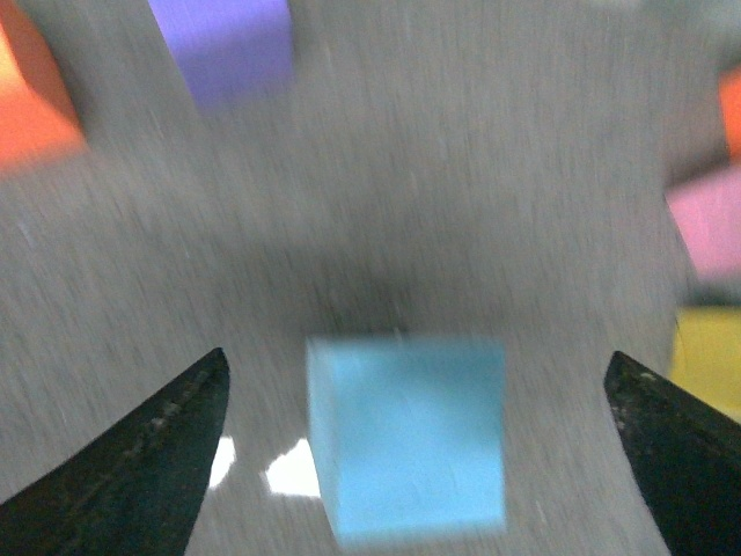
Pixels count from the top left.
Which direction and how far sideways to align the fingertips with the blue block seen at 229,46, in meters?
0.076 m to the left to line up with the blue block seen at 229,46.

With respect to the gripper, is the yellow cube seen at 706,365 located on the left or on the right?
Right for the yellow cube seen at 706,365.

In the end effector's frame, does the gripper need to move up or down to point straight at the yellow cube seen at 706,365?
In the gripper's frame, pointing straight at the yellow cube seen at 706,365 requires the gripper to move down.

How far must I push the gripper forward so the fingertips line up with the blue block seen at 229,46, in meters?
0.172 m along the approach axis.

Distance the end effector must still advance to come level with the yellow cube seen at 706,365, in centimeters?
Approx. 15.1 cm.

